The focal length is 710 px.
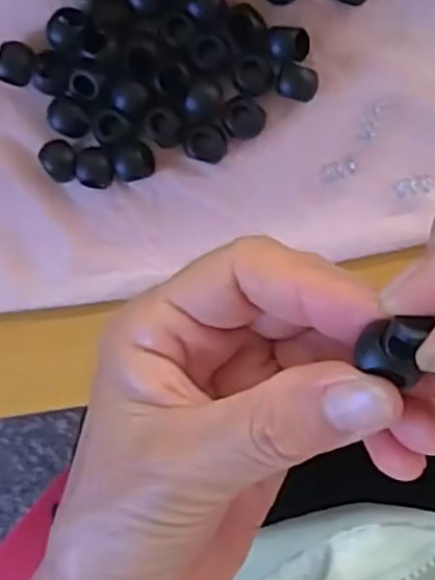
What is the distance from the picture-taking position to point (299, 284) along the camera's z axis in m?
0.17

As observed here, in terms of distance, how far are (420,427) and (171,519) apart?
65 millimetres

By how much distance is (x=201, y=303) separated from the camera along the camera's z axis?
186mm

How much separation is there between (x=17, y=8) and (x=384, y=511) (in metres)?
0.28

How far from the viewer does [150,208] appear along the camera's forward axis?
27.8 cm

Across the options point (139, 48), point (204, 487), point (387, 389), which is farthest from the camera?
point (139, 48)

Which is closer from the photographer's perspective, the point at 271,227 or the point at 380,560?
the point at 271,227

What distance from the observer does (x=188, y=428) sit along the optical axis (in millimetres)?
176

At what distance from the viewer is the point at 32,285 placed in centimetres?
28.7

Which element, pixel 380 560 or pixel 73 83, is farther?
pixel 380 560

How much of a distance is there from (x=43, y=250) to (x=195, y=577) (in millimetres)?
138

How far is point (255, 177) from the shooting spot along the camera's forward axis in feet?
0.90

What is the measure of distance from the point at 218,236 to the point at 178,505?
127 mm

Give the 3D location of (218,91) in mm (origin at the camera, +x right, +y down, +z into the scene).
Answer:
(1, -72, 260)

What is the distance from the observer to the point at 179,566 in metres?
0.20

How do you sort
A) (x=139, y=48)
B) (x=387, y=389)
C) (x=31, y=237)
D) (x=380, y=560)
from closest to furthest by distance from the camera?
(x=387, y=389) < (x=139, y=48) < (x=31, y=237) < (x=380, y=560)

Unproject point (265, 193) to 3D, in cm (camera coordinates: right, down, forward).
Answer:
(1.9, -3.7, 27.3)

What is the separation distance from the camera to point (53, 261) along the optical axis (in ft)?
0.93

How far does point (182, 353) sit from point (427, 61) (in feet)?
0.48

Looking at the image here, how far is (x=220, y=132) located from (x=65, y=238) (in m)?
0.07

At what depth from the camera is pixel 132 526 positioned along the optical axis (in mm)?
184

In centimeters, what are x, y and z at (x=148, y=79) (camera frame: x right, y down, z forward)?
(-2.4, -7.5, 26.0)

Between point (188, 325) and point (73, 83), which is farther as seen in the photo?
point (73, 83)
